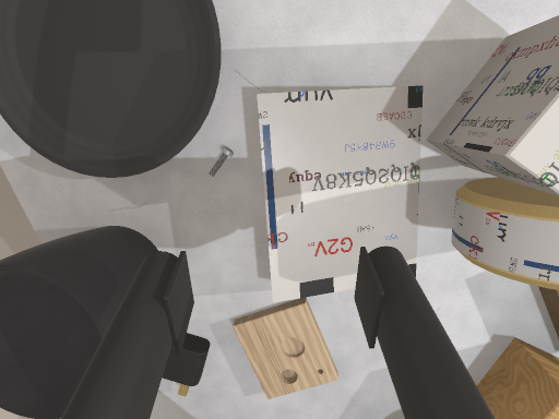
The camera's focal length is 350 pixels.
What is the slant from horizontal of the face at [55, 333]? Approximately 84 deg
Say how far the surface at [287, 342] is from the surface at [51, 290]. Approximately 6.3 in
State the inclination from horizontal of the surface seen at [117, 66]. Approximately 0 deg
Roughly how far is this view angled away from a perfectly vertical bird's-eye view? Approximately 16 deg
